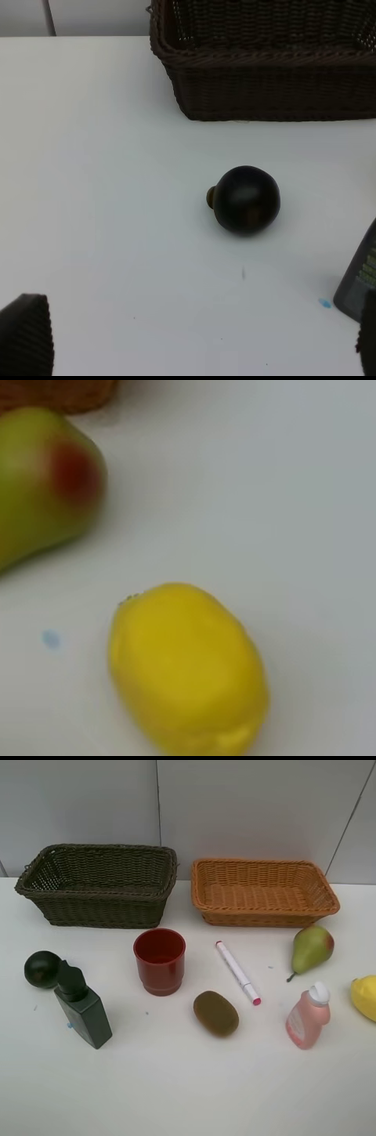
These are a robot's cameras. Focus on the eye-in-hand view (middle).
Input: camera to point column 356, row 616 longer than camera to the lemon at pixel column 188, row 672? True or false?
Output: True
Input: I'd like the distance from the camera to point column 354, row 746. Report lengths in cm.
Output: Point column 354, row 746 lies at roughly 40.6 cm from the camera.
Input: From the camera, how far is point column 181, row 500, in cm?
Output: The distance between the lens and point column 181, row 500 is 50.1 cm.
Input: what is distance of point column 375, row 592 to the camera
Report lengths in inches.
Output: In camera coordinates, point column 375, row 592 has a depth of 18.1 in.
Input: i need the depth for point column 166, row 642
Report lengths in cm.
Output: From the viewpoint of this photo, point column 166, row 642 is 37.5 cm away.
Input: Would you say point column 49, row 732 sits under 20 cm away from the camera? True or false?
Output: False
